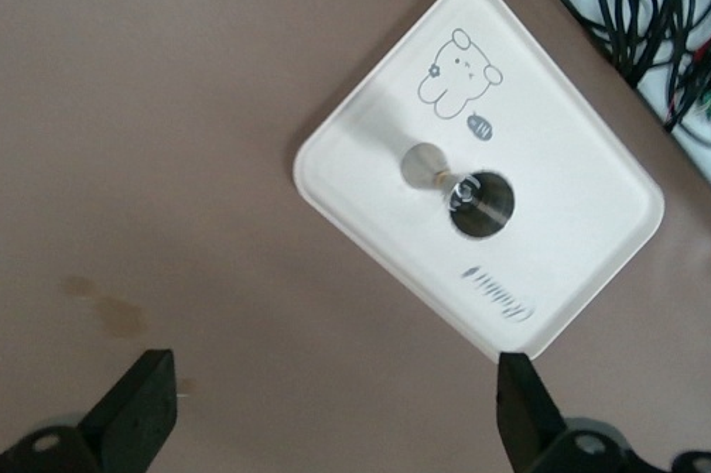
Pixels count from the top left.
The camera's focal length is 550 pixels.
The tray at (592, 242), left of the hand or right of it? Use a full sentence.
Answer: The lateral correction needed for the tray is to the right.
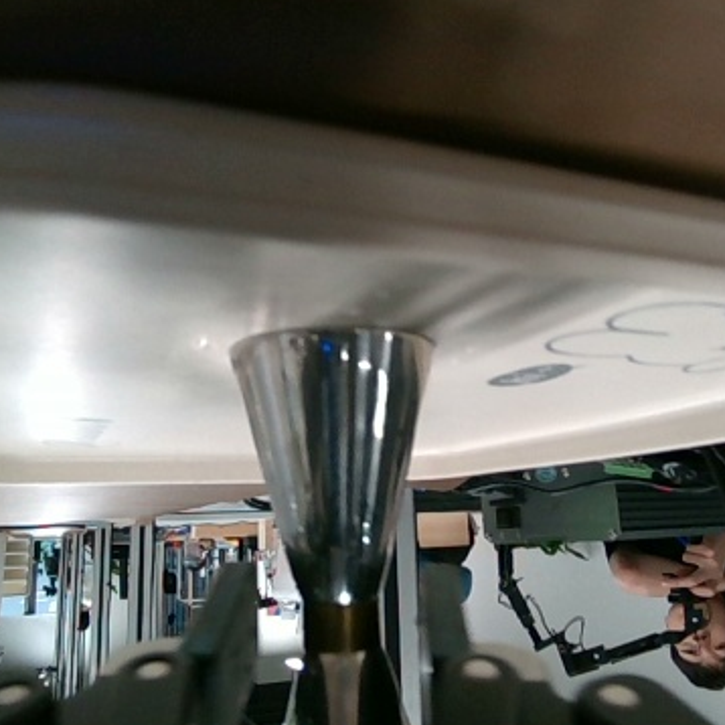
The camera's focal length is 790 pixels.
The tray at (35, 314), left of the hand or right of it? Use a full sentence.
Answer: The lateral correction needed for the tray at (35, 314) is to the left.
